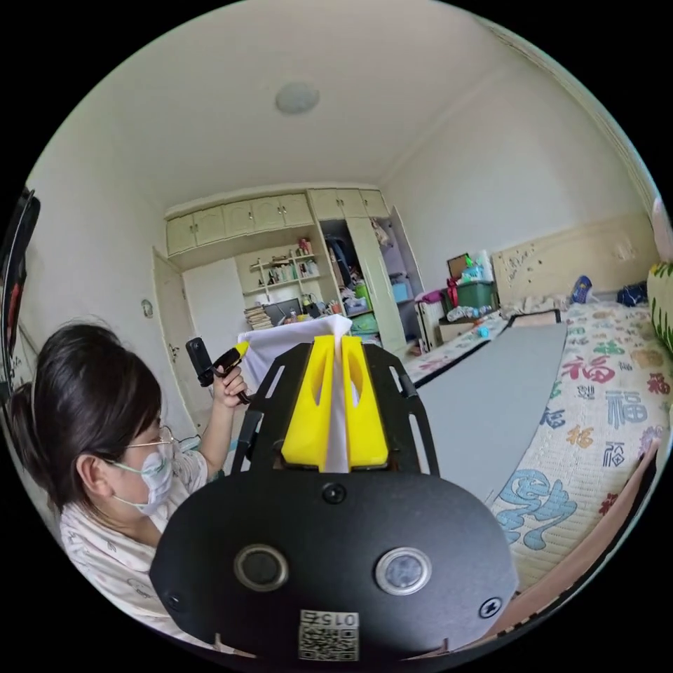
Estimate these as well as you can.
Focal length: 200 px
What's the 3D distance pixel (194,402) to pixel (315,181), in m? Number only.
4.65
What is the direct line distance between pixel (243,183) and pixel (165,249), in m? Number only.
1.86
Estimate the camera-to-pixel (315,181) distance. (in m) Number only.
3.28
